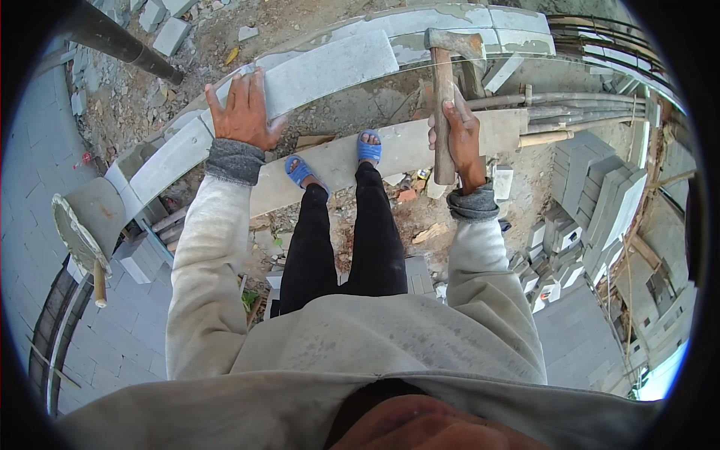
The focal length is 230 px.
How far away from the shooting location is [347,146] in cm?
104.5

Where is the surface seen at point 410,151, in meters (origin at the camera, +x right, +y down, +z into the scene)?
(0.286, -0.395, 1.062)

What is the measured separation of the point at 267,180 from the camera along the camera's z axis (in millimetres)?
1153

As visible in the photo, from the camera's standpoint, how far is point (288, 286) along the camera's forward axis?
598 mm

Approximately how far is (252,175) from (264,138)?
2.24 inches

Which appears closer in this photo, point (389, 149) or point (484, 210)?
point (484, 210)

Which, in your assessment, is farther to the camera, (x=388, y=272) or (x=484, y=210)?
(x=388, y=272)

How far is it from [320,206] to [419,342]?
2.557ft

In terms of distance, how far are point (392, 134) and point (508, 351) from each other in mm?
1021

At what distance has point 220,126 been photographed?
25.7 cm

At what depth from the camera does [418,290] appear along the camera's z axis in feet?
6.069

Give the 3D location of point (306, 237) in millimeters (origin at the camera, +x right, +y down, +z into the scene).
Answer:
(-155, 20, 769)

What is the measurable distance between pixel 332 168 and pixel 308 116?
43.8 centimetres

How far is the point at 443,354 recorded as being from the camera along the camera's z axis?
22.3cm

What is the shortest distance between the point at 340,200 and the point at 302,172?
62.5 centimetres

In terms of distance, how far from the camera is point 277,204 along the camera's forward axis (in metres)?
1.215

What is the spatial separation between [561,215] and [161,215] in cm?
378.7

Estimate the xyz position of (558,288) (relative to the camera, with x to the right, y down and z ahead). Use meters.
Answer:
(2.660, 0.743, 2.018)

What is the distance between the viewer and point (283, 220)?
174.7 centimetres

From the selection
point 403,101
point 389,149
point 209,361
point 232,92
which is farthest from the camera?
point 403,101

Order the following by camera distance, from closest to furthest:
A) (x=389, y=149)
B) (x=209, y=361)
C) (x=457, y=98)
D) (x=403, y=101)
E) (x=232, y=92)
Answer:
(x=209, y=361) < (x=232, y=92) < (x=457, y=98) < (x=389, y=149) < (x=403, y=101)

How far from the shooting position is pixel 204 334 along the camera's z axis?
210 mm

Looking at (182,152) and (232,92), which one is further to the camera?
(182,152)
